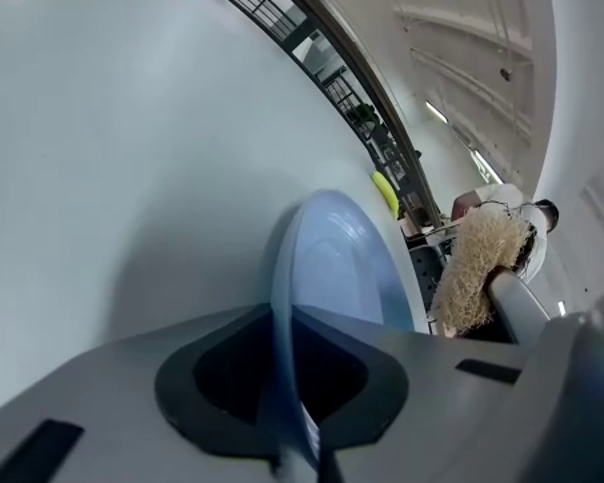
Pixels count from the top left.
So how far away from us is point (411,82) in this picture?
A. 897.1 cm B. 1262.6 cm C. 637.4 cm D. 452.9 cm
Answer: D
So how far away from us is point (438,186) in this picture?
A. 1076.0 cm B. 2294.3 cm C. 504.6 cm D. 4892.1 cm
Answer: C
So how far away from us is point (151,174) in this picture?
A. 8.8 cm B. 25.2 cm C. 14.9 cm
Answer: A
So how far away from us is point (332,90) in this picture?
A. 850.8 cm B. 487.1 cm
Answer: B
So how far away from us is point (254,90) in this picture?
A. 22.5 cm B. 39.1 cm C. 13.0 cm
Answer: A
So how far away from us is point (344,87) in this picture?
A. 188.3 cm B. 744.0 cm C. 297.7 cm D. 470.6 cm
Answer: D
